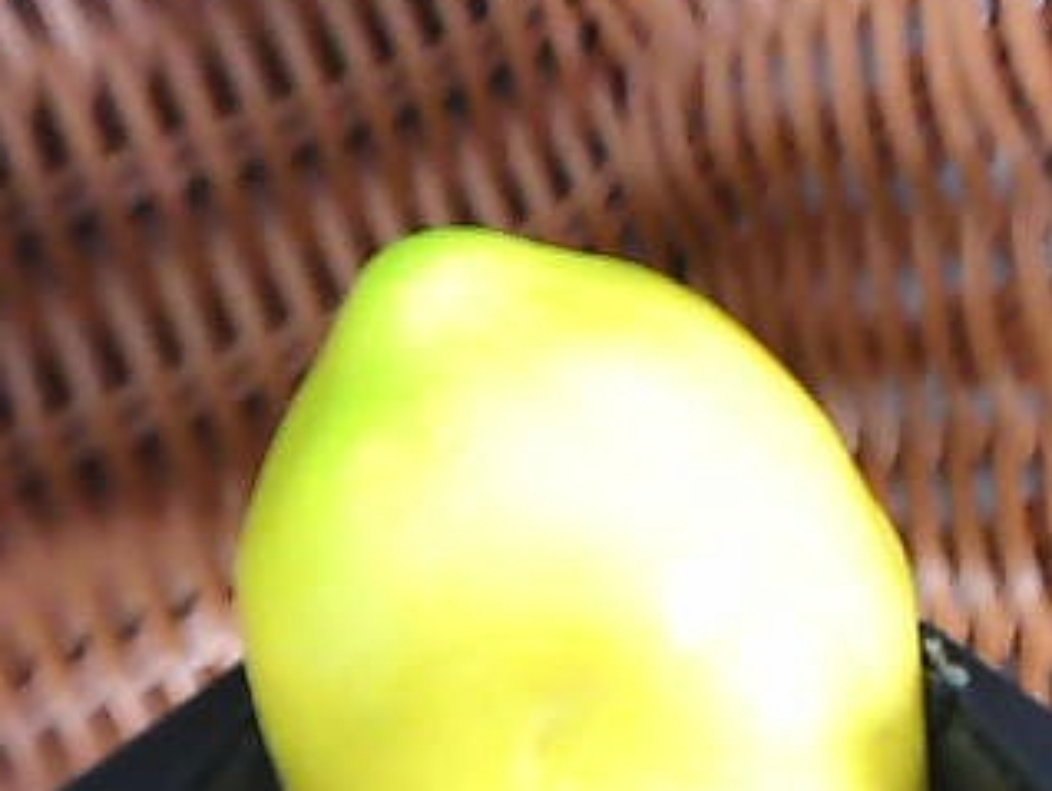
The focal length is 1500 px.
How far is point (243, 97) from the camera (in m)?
0.148
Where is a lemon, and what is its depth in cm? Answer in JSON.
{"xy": [583, 686], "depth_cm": 10.1}
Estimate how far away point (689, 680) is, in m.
0.101
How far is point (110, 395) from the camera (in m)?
0.149
